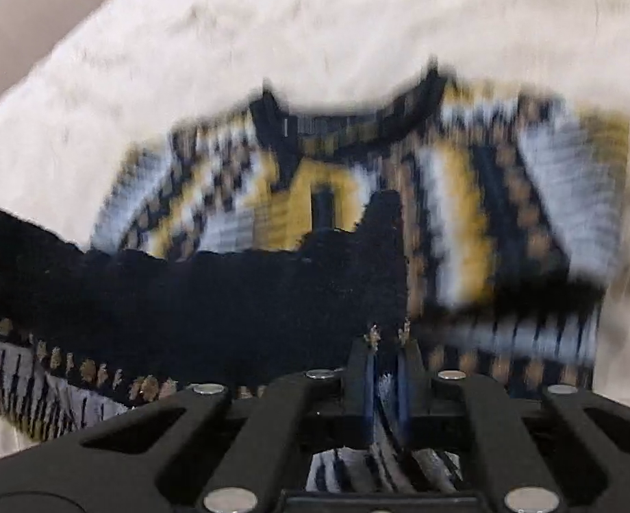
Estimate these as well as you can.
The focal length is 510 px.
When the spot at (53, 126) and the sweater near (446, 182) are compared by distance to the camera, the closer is the sweater near (446, 182).
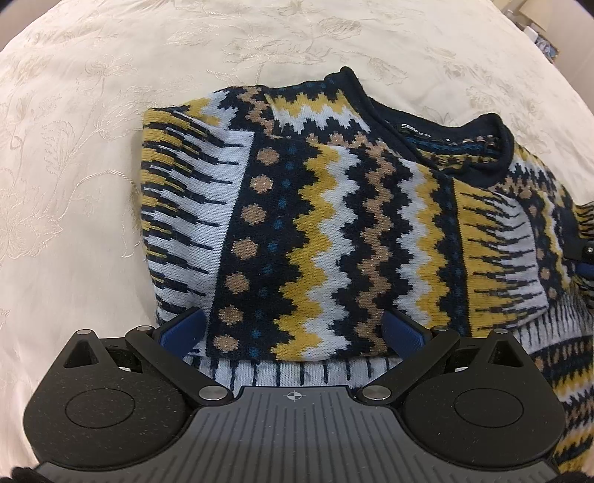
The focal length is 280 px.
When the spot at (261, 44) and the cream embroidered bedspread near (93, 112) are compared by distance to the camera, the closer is the cream embroidered bedspread near (93, 112).
